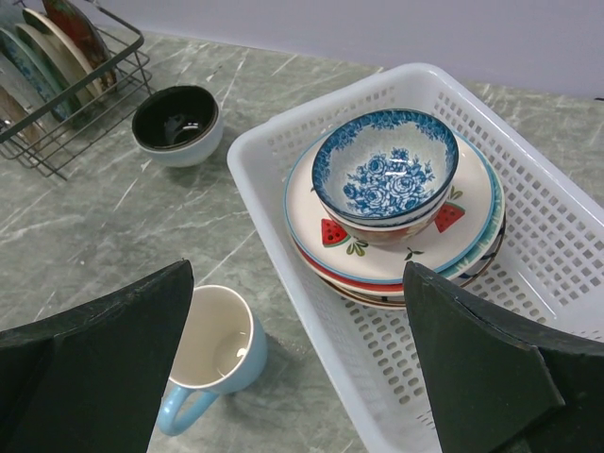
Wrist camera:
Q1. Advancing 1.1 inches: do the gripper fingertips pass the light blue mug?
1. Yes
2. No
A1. 2

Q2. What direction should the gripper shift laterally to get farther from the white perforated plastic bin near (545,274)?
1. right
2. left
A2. 2

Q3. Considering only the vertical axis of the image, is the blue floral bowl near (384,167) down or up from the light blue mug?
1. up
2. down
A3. 1

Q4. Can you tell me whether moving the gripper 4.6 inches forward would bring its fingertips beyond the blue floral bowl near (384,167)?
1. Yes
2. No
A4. 2

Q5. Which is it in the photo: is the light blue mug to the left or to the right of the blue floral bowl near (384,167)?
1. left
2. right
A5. 1

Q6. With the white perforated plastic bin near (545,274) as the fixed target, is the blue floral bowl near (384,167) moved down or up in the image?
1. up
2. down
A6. 2

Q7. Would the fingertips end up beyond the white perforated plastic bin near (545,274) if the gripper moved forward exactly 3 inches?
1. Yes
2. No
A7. 2

